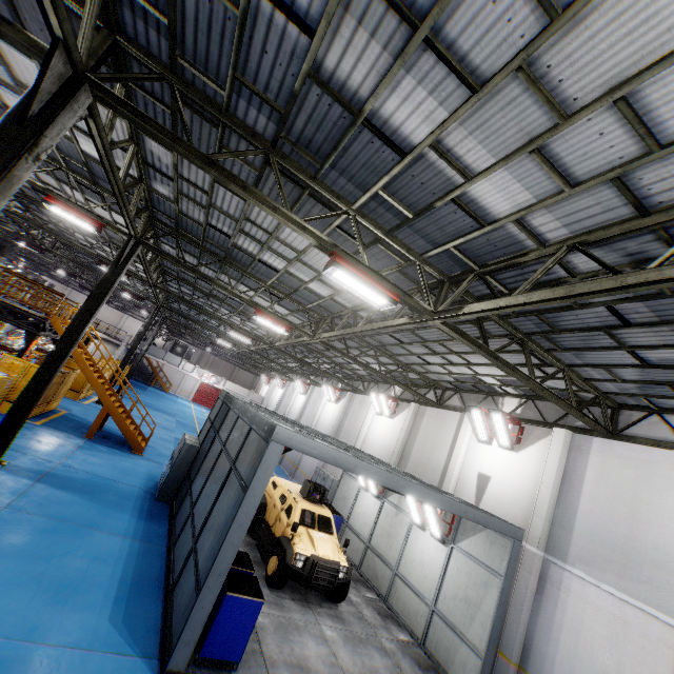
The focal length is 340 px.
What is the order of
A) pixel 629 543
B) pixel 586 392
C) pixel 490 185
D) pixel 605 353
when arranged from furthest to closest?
pixel 586 392
pixel 629 543
pixel 605 353
pixel 490 185

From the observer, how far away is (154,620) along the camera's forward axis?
6.88 m

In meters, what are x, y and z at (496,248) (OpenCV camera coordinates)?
(3.04, -1.70, 6.42)

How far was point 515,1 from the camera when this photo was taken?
10.6 ft

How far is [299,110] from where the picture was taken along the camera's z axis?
5.38 m

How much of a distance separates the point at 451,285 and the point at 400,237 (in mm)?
1725

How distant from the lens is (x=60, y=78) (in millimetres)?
4781

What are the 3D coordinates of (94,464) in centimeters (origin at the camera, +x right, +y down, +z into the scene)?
(-947, 499, 1314)

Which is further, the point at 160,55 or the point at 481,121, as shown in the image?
the point at 160,55

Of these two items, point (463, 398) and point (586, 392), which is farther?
point (463, 398)

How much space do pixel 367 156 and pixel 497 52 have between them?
7.82ft

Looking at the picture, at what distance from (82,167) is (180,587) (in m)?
12.5

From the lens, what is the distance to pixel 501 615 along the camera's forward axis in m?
8.97

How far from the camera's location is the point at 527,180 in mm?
4875

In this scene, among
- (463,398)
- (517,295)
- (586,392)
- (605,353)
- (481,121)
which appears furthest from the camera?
(463,398)

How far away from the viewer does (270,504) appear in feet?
41.5

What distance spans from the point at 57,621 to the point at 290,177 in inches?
364

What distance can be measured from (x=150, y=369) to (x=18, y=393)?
132 ft

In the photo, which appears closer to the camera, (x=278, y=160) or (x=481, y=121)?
(x=481, y=121)

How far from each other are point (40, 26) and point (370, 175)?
646 centimetres

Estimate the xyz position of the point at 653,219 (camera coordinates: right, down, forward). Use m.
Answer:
(4.17, -1.55, 4.45)

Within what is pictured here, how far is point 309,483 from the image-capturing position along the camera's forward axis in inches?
478

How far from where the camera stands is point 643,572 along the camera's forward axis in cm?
840
